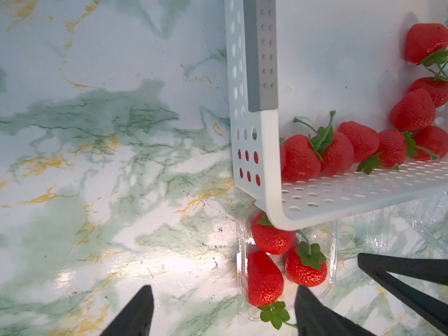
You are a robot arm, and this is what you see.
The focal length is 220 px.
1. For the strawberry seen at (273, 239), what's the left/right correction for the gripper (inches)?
With respect to the gripper tips, the lateral displacement of the strawberry seen at (273, 239) is 1.9 inches right.
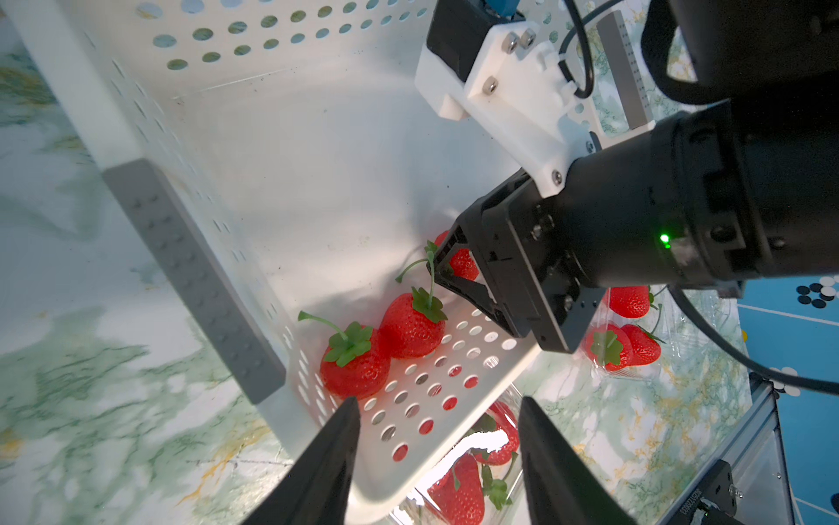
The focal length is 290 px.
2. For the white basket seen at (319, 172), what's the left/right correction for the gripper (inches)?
With respect to the gripper tips, the lateral displacement of the white basket seen at (319, 172) is 2.8 inches left.
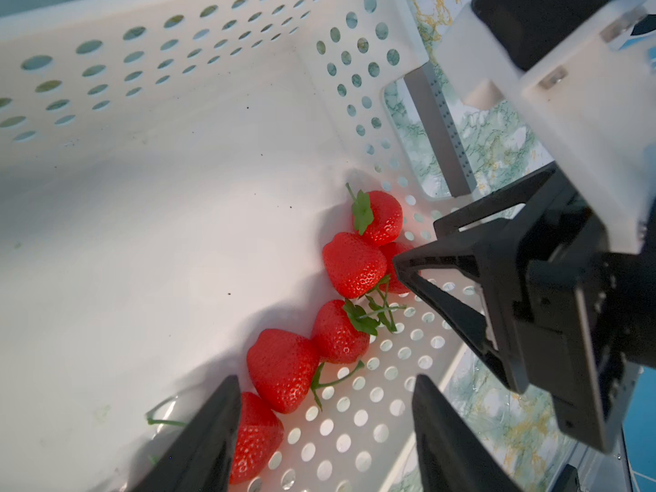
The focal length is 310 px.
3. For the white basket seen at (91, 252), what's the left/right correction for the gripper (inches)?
With respect to the gripper tips, the lateral displacement of the white basket seen at (91, 252) is 4.4 inches left.
